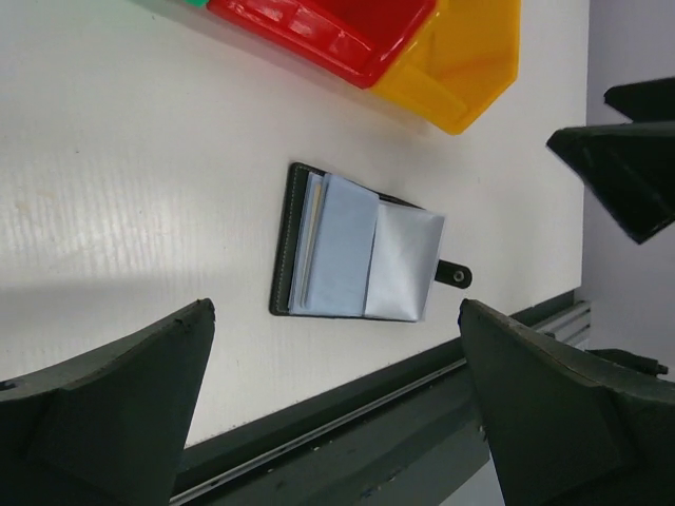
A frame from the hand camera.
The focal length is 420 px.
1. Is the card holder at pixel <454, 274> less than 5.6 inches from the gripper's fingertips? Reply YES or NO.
NO
